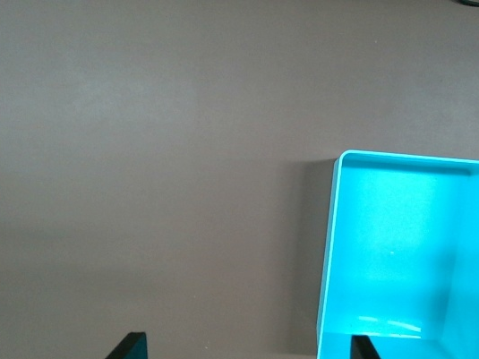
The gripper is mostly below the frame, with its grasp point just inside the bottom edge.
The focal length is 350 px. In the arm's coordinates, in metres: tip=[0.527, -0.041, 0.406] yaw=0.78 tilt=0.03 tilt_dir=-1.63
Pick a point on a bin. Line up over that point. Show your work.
Bin: pixel (425, 161)
Going straight down, the gripper lands at: (272, 218)
Gap right in the picture ≈ 0.223 m
Gap up in the picture ≈ 0.087 m
Picture right, in the arm's axes = (cos(yaw), sin(yaw)) = (cos(0.78), sin(0.78)) = (0.711, 0.703)
Picture up, in the arm's axes = (-sin(yaw), cos(yaw)) = (-0.703, 0.711)
Move = gap right × picture right + gap up × picture up = 0.223 × (0.711, 0.703) + 0.087 × (-0.703, 0.711) = (0.097, 0.219) m
Goal = tip + move = (0.527, -0.041) + (0.097, 0.219) = (0.624, 0.178) m
Distance to move = √(0.097² + 0.219²) = 0.240 m
Lined up to begin with (within 0.02 m)? 0.240 ≥ 0.02, so no
